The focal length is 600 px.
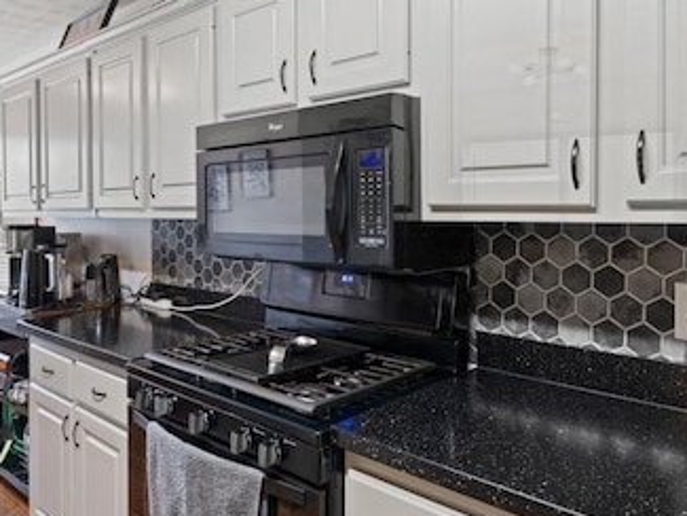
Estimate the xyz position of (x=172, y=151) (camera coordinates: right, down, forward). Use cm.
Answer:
(-63, -39, 213)

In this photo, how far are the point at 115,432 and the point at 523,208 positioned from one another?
1378 mm

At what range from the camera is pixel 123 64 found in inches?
91.0

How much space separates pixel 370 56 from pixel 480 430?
3.05 ft

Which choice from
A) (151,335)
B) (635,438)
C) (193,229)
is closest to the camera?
(635,438)

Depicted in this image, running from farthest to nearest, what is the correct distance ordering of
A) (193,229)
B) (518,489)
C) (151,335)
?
(193,229), (151,335), (518,489)

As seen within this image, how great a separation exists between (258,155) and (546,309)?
2.90 feet

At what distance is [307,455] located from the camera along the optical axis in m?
1.28

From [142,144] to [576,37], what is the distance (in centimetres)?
161

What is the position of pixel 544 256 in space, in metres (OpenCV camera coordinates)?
(0.51, -0.01, 1.61)

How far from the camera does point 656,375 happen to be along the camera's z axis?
1.44 metres

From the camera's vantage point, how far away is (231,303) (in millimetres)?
2407

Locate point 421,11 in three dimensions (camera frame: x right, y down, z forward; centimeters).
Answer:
(18, -59, 144)

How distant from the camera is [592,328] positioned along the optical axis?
5.05ft

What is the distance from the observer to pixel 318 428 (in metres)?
1.27

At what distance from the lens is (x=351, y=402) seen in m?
1.38

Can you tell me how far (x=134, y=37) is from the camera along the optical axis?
7.41ft

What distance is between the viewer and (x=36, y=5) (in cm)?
300

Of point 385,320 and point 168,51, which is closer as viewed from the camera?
point 385,320

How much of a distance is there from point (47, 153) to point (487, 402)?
2.38 metres

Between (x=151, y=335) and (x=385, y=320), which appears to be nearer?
(x=385, y=320)

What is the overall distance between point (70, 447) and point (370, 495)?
1.36 m

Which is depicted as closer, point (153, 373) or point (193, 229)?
point (153, 373)
